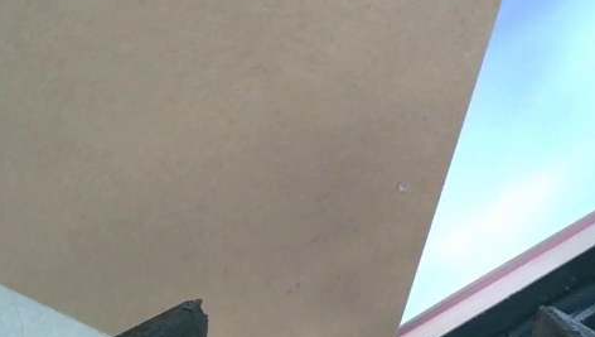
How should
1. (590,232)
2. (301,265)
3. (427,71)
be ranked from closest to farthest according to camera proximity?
(427,71)
(301,265)
(590,232)

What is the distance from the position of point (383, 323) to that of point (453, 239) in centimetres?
15.9

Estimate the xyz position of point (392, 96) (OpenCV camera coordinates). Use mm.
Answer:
(35, -26, 199)

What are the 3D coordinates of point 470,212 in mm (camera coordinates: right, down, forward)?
(115, 29, 346)

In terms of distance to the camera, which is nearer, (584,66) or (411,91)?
(411,91)

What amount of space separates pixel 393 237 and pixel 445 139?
4.2 centimetres

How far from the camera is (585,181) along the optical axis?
346mm

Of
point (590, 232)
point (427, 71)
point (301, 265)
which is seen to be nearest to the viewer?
point (427, 71)

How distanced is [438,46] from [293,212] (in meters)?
0.084

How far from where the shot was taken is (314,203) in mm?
214

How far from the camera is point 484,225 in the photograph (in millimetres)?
347

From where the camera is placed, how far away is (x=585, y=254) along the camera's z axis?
35.2 centimetres

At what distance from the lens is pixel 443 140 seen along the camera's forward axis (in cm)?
19.3

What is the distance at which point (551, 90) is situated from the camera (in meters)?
0.341

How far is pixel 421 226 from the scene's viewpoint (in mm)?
197

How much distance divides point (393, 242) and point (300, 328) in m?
0.054

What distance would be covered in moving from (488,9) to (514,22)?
0.174 m

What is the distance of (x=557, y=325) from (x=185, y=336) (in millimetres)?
90

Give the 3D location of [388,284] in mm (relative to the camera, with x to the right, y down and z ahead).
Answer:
(35, 45, 203)

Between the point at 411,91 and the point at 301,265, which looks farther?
the point at 301,265

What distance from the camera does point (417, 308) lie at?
0.345m

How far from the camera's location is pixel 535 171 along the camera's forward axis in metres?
0.345
